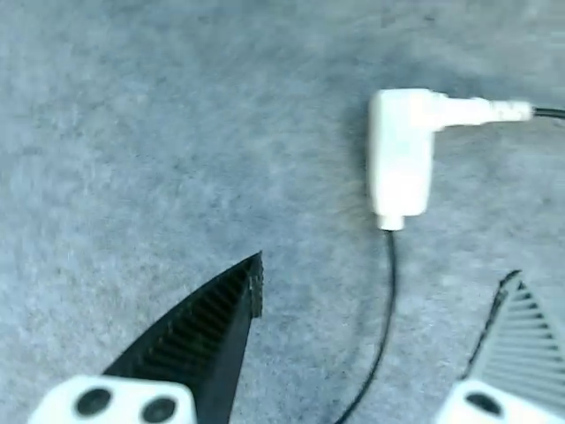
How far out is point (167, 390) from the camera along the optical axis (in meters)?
0.075

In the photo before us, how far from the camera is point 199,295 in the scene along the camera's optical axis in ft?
0.360

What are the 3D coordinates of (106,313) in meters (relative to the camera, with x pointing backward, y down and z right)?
(-0.221, 0.055, -0.097)

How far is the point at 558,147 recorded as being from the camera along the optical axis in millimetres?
170

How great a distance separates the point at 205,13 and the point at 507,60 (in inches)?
5.26

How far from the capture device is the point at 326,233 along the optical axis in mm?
194

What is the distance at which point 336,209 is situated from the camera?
0.191 metres

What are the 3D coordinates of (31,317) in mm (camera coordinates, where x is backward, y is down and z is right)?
(-229, 59, -144)

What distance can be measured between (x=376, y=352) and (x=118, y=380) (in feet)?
0.489

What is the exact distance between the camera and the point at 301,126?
0.187 m

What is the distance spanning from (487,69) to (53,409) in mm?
187

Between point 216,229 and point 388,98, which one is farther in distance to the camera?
point 216,229

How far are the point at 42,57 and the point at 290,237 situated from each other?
0.153 metres

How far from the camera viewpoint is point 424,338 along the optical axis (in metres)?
0.194

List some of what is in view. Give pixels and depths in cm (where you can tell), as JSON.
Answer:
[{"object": "thin black lead", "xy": [391, 301], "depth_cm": 19.3}, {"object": "white cord fitting", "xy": [402, 155]}]

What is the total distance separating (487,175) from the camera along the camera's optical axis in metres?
0.176

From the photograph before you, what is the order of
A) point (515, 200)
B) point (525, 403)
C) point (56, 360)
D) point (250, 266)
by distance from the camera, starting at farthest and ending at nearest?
point (56, 360) → point (515, 200) → point (250, 266) → point (525, 403)

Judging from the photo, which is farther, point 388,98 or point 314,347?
point 314,347
